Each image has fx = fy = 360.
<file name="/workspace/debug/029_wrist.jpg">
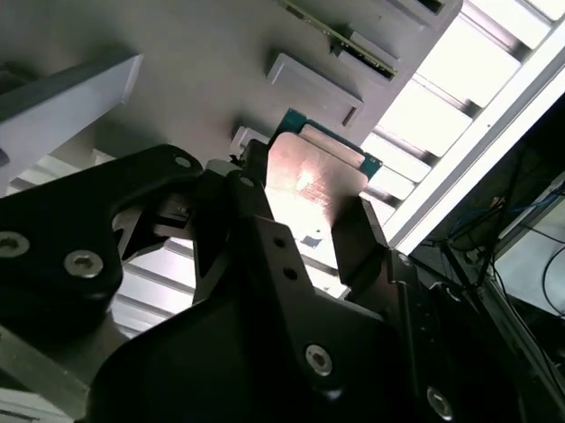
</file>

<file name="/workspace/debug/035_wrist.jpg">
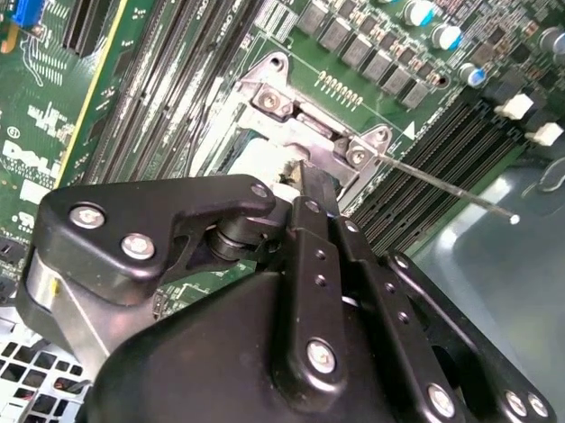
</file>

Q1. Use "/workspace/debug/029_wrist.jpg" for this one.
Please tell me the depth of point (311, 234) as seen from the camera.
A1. 15.9 cm

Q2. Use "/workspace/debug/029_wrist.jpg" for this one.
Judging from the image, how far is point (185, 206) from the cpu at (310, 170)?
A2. 5.6 cm

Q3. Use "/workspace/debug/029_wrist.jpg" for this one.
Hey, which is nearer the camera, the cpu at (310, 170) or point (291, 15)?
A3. the cpu at (310, 170)

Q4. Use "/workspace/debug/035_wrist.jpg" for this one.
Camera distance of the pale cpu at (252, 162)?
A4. 15.8 cm

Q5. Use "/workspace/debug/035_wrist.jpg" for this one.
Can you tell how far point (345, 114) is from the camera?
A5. 15.5 cm

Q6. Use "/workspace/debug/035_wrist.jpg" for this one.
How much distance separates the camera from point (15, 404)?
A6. 22.1 cm

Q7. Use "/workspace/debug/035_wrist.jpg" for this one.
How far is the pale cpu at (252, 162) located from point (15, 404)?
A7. 21.9 cm

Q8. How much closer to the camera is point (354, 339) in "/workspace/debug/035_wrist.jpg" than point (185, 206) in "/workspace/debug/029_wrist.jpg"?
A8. 2.3 cm

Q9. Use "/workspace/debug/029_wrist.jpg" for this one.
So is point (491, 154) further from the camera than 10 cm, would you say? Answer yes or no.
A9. yes

